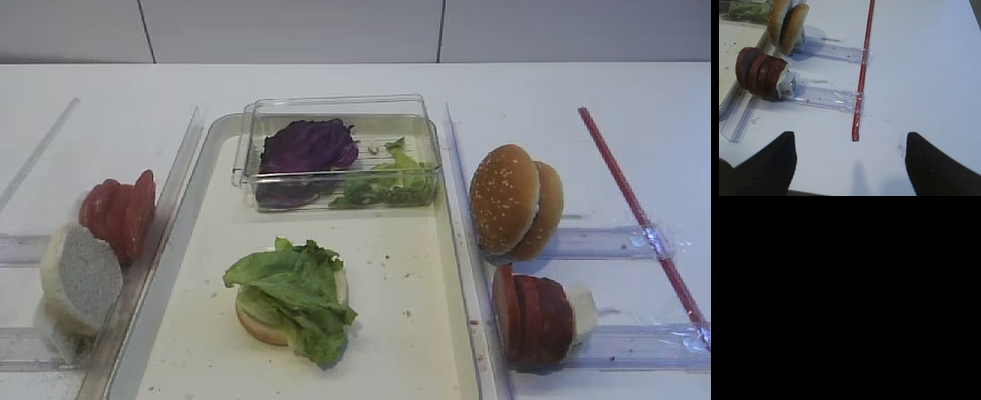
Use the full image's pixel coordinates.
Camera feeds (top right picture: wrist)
<question>distance camera the meat patties at pixel (756, 78)</question>
<answer>~28.0 centimeters</answer>
<question>Find the depth of the spot at (933, 158).</question>
<answer>~8.6 centimeters</answer>
<question>Compute the depth of the spot at (819, 120) in camera coordinates.</question>
<answer>~31.2 centimeters</answer>
<question>For this image, determine the depth of the spot at (941, 81).</question>
<answer>~38.0 centimeters</answer>
<question>In this photo, does the spot at (863, 11) lie less than 110 centimeters from the point the shot was taken from? Return a boolean.</question>
<answer>true</answer>
<question>camera to the spot at (763, 45) distance pls</question>
<answer>~38.1 centimeters</answer>
<question>How far back from the lens is the spot at (931, 63)?</question>
<answer>~40.4 centimeters</answer>
